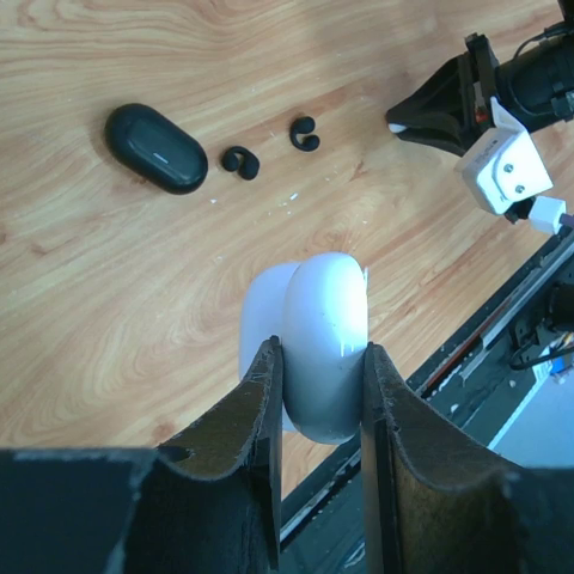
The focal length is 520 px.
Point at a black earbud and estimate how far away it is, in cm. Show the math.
Pixel: (239, 160)
Endpoints: (224, 153), (258, 170)
Span in the image = √((258 - 224)² + (170 - 153)²) = 38 px
True span ≈ 2.6 cm
Depth = focal length × true span / span in the image = 520 × 2.6 / 38 = 35.6 cm
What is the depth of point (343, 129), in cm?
43.7
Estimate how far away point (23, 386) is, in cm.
29.4
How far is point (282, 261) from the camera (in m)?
0.405
